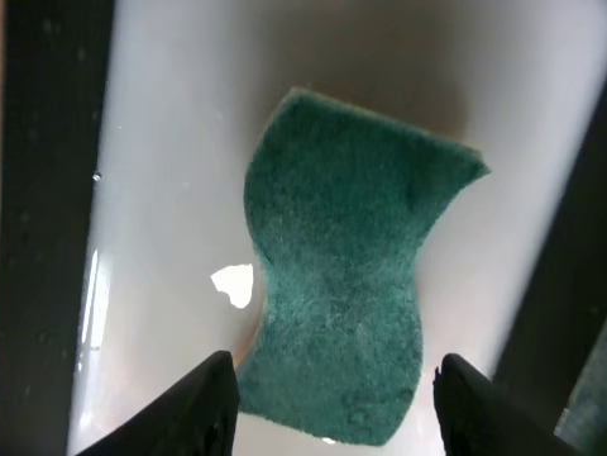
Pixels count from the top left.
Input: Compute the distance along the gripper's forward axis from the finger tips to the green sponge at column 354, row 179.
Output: approximately 47 mm
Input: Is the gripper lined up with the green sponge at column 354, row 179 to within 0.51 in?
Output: no
